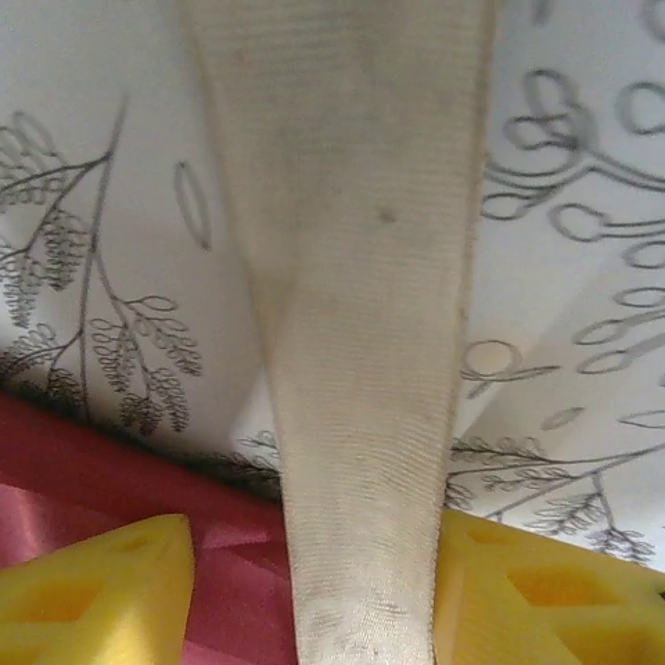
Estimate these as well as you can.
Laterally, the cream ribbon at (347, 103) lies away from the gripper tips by 0.1 in right.
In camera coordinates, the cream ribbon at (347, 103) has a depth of 1.9 in.
